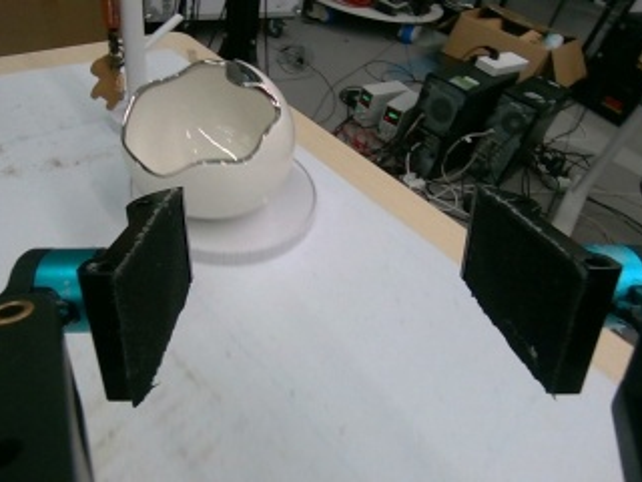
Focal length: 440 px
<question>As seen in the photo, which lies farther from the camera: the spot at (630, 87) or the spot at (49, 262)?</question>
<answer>The spot at (630, 87)</answer>
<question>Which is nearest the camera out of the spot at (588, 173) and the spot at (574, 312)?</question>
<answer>The spot at (574, 312)</answer>
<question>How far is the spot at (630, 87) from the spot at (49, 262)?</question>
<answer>About 118.5 inches</answer>
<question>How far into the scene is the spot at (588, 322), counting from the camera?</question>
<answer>About 3.1 inches</answer>
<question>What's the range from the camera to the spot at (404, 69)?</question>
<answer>About 97.7 inches</answer>
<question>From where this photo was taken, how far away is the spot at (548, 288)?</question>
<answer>About 3.4 inches</answer>
